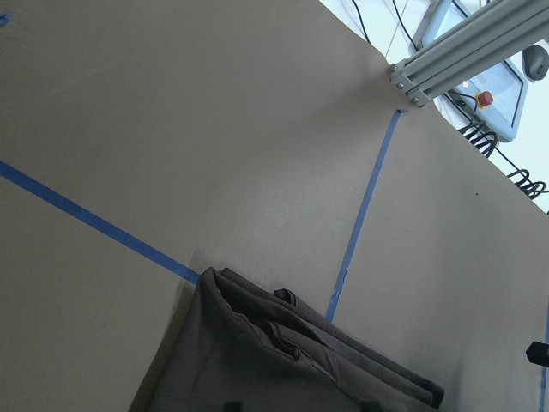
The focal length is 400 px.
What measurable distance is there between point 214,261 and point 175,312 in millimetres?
58

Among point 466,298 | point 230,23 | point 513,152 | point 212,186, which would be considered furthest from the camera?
point 513,152

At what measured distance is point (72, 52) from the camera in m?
0.36

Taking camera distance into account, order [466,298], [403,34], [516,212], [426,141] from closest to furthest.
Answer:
[466,298], [426,141], [516,212], [403,34]

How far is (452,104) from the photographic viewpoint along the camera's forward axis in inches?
32.30

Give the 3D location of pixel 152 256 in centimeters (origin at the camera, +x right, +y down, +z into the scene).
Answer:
(-10.8, 4.2, 35.1)

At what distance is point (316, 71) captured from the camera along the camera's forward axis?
50.4 cm

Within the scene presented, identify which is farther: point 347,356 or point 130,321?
point 347,356

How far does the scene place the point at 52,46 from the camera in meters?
0.35

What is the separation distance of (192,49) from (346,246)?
0.28 meters

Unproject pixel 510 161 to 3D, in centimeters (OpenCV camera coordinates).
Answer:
(51.4, -10.2, 86.9)

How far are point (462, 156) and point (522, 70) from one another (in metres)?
0.59

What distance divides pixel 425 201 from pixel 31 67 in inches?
18.99

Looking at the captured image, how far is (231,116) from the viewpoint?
425 millimetres

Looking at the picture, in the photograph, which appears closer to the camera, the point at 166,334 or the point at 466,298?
the point at 166,334

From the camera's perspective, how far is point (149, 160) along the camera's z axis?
1.213 ft

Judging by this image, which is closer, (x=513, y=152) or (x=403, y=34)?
(x=403, y=34)

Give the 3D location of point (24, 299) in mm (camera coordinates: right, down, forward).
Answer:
(-187, 68, 297)

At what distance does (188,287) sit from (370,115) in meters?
0.33

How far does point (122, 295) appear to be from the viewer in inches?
13.04

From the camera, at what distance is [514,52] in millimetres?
468

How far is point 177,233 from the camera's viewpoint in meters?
0.37

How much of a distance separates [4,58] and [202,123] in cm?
17.2
